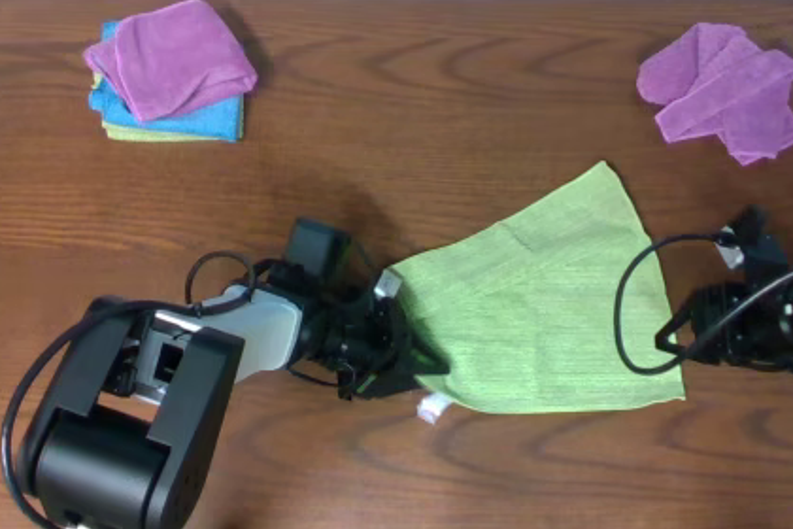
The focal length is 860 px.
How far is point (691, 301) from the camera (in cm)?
75.1
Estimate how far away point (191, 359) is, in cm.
50.1
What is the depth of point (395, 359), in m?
0.84
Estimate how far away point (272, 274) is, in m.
0.78
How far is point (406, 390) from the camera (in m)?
0.88
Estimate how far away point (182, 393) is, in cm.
49.4
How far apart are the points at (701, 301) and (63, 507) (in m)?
0.52
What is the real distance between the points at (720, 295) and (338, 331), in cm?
34.2
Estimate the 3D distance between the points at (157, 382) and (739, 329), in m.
0.46
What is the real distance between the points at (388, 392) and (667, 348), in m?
0.27
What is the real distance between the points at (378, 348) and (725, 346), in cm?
31.7
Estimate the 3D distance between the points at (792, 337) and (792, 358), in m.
0.06
